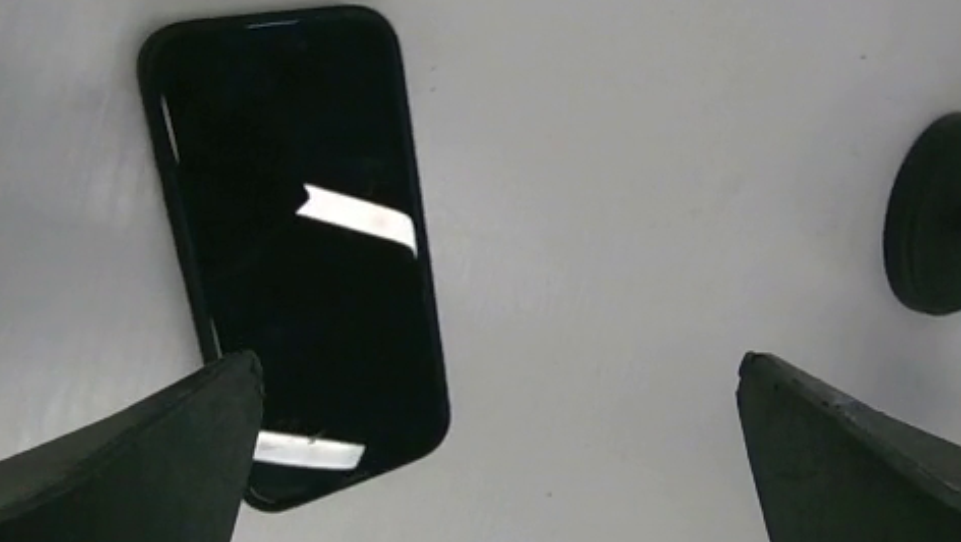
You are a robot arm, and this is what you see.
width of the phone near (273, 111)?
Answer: Something like 7.7 centimeters.
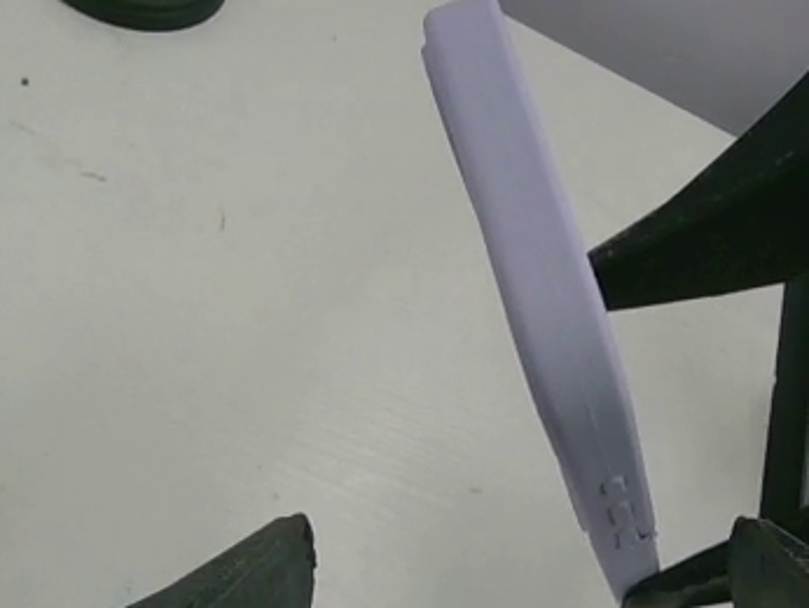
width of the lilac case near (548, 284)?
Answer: Something like 1.3 centimeters.
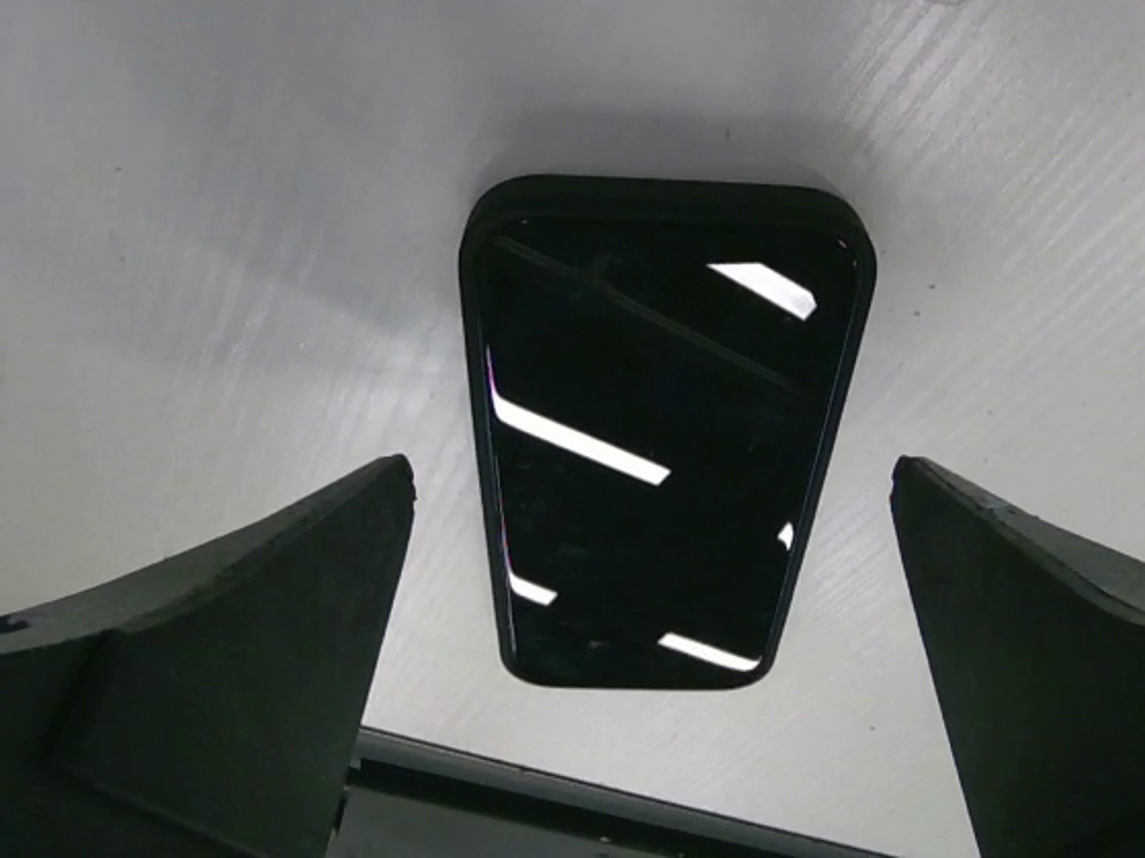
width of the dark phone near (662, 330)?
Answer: Something like 7.5 centimeters.
